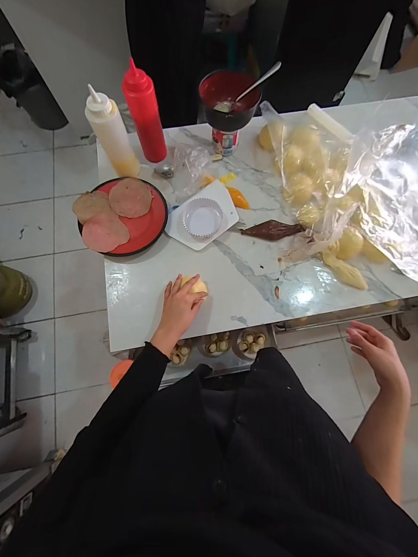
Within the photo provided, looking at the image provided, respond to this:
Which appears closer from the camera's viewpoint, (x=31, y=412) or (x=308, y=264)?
(x=308, y=264)

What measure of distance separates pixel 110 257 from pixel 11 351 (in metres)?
1.08

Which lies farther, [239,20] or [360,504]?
[239,20]

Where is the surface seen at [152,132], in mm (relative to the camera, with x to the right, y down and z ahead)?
(-141, -362, 574)

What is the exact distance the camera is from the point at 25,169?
1.64m

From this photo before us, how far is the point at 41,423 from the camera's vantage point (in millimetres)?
1235

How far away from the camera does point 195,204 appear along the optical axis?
1.917 ft

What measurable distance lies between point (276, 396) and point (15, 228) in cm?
186.1

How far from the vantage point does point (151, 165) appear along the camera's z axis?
2.127ft

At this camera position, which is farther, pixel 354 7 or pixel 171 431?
pixel 354 7

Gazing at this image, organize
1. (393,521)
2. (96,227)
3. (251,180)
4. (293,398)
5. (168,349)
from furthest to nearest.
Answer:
1. (251,180)
2. (96,227)
3. (168,349)
4. (293,398)
5. (393,521)

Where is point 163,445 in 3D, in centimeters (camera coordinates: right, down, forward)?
(-4.4, 16.1, 22.3)

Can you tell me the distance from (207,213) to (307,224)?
0.24 metres

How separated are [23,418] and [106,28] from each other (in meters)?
1.96

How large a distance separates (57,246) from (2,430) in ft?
3.29

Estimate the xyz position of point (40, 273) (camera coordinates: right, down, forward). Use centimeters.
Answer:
(-105.3, -2.9, 144.7)

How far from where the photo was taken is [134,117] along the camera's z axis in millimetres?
530

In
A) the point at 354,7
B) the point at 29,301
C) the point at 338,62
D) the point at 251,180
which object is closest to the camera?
the point at 251,180

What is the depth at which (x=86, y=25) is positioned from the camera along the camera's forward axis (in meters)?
1.06

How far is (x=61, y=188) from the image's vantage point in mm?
1618

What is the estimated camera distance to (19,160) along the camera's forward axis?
1637 millimetres

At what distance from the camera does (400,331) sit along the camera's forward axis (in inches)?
53.93

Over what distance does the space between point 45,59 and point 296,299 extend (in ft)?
5.71
